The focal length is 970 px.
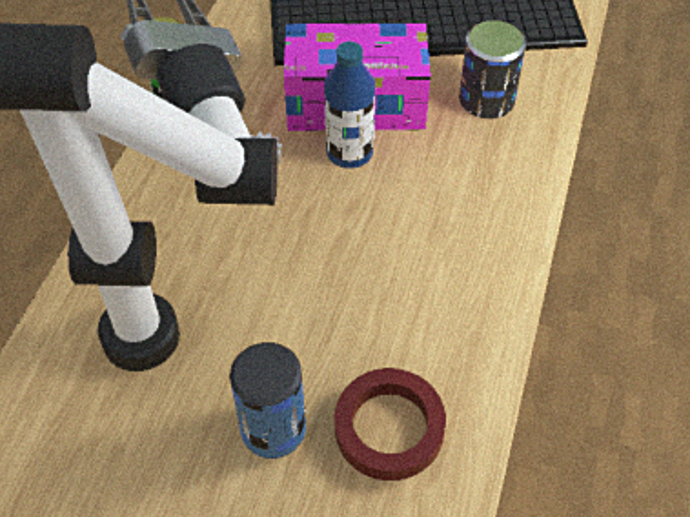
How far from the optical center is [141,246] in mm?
899

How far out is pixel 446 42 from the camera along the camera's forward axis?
4.294ft

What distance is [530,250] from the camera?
1.127 metres

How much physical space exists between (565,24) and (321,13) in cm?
34.2

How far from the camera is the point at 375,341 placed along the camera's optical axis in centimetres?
105.8

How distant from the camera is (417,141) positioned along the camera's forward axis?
4.024ft

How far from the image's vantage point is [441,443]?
971mm

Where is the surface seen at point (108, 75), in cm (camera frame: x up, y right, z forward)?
(13.8, -17.9, 73.0)

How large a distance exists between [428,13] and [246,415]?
68.5 cm

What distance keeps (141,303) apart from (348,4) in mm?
594

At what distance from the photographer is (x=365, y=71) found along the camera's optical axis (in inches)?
43.27

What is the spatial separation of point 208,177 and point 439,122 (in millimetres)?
479

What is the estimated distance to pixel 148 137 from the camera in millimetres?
772

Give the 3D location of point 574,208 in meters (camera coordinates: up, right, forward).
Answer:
(0.105, 0.482, 2.021)

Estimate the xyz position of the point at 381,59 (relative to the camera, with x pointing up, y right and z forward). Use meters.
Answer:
(0.244, 0.045, 1.177)

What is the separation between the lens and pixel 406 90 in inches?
46.39
